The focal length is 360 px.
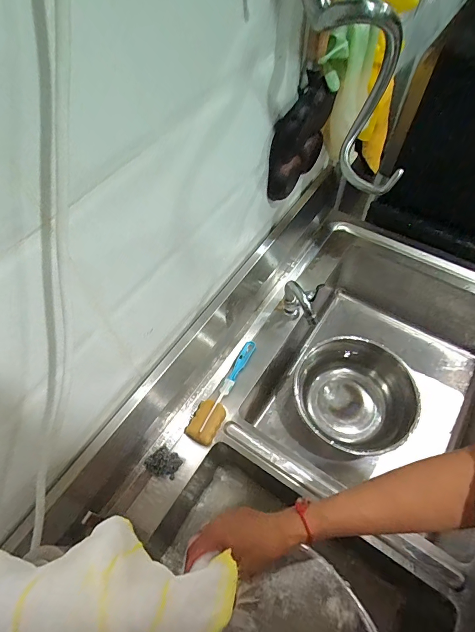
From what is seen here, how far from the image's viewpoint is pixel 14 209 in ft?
0.880

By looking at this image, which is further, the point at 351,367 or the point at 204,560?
the point at 351,367

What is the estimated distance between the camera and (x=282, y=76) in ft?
1.661

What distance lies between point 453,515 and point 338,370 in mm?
547

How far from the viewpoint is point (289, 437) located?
828mm

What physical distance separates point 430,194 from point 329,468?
69.1 cm

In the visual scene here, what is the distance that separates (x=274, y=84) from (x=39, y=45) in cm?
36.2

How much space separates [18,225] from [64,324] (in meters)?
0.121

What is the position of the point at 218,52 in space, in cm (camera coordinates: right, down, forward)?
(-2.1, -29.4, 40.3)

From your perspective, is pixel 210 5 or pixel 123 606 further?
pixel 210 5

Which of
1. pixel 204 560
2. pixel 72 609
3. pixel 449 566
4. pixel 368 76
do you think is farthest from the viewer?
pixel 368 76

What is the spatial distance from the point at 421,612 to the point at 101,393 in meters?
0.648

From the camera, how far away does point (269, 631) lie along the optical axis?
499mm

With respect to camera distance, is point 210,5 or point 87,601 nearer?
point 87,601

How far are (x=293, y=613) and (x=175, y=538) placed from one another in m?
0.285

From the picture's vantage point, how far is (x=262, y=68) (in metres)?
0.460

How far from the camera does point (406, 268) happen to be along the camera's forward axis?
2.766 ft

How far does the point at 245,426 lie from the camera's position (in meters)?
0.644

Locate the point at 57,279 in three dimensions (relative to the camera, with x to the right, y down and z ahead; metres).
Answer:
(-0.165, -0.034, 0.331)

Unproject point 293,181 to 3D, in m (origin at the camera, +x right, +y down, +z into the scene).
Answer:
(0.102, -0.244, 0.657)

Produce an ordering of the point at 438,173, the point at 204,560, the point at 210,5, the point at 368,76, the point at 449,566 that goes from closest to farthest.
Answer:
the point at 210,5, the point at 204,560, the point at 449,566, the point at 368,76, the point at 438,173

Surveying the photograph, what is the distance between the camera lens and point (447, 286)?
817 millimetres

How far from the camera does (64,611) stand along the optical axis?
19.8 centimetres
